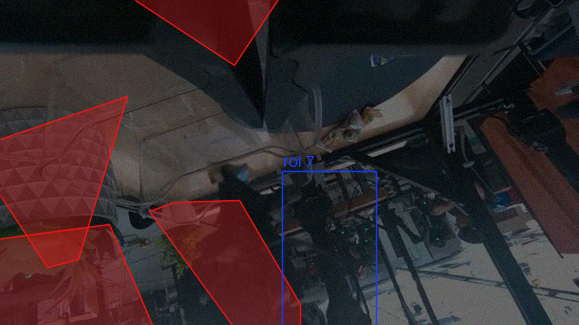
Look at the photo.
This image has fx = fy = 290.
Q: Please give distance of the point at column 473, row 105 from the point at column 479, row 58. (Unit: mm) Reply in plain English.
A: The actual distance between the point at column 473, row 105 and the point at column 479, row 58 is close to 254mm.
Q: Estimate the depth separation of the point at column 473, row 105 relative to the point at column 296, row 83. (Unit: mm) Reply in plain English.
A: The depth offset of the point at column 473, row 105 relative to the point at column 296, row 83 is 696mm.
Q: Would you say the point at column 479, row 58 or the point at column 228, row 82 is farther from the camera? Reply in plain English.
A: As for the point at column 479, row 58 and the point at column 228, row 82, the farther away is the point at column 479, row 58.
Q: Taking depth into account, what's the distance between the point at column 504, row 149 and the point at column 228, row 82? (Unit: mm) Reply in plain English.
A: From the point at column 504, row 149 to the point at column 228, row 82 it is 3647mm.
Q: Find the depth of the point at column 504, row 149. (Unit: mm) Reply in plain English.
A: The point at column 504, row 149 lies at roughly 2971mm from the camera.
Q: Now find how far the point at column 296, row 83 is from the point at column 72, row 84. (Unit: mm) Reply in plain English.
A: distance from the point at column 72, row 84 to the point at column 296, row 83 is roughly 328mm
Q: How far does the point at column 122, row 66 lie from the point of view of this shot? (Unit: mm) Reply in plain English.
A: The camera is separated from the point at column 122, row 66 by 299mm.
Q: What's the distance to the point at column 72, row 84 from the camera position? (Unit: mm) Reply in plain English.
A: The camera is separated from the point at column 72, row 84 by 299mm.
